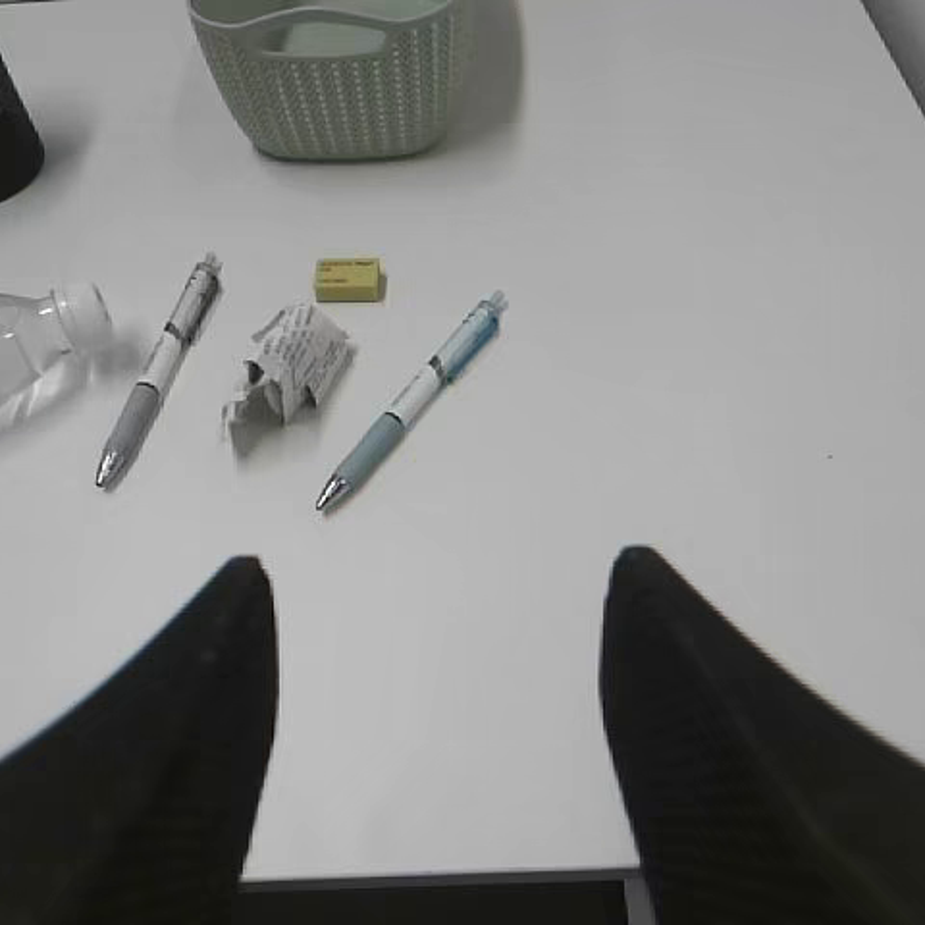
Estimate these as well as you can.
A pointer held at the eraser near 355,278 should indicate the grey pen near 184,326. Which way in the image does it aim horizontally, right or left?
[A] right [B] left

[B] left

If the robot finishes with the eraser near 355,278 and moves on to the grey pen near 184,326, is its sideways motion in the image to the left or right?
[A] left [B] right

[A] left

